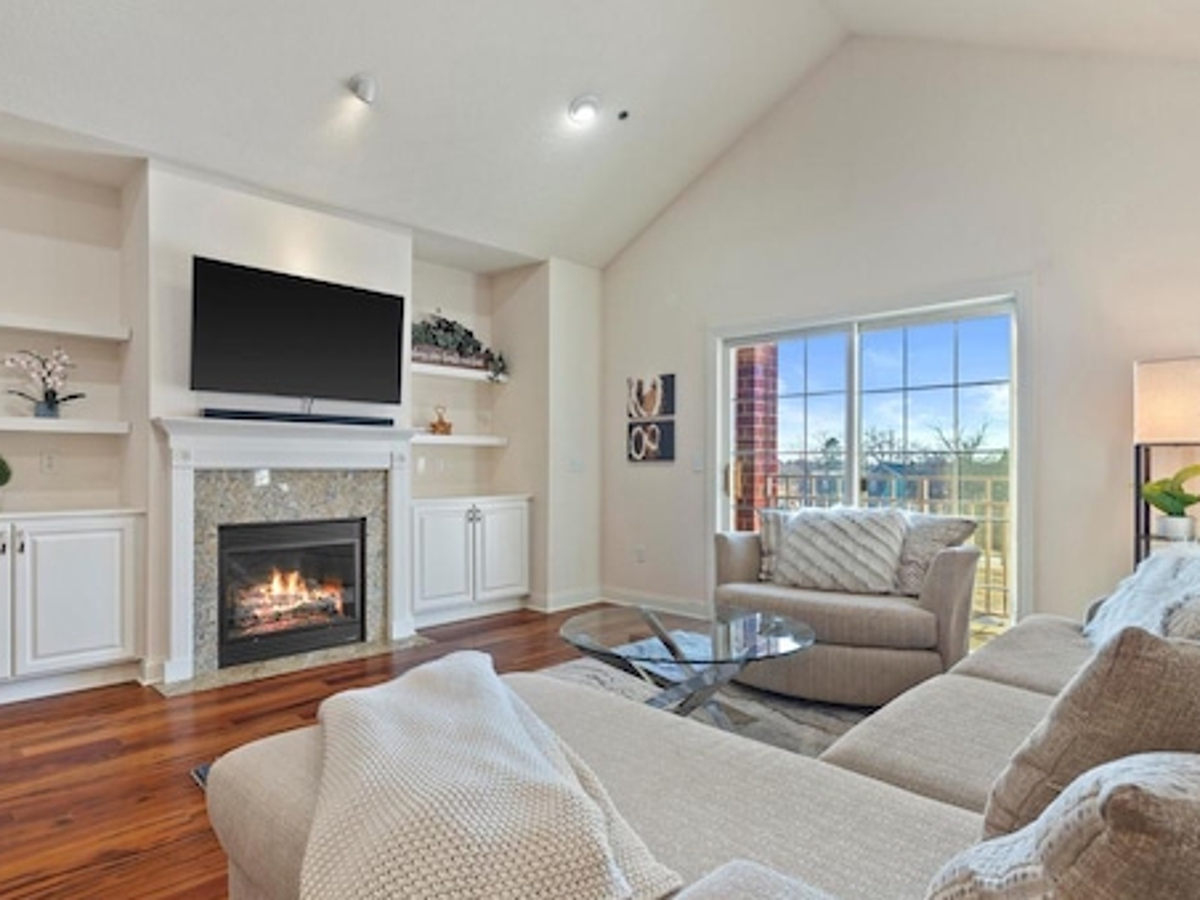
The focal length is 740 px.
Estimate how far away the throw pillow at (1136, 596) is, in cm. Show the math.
Opposite edges: (1094, 648), (1199, 549)
Physical size: about 45.0 cm
Size in pixels = sqrt((1199 - 1094)^2 + (648 - 549)^2) = 144 px
Depth = focal length * physical size / size in pixels = 740 * 45.0 / 144 = 231.2 cm
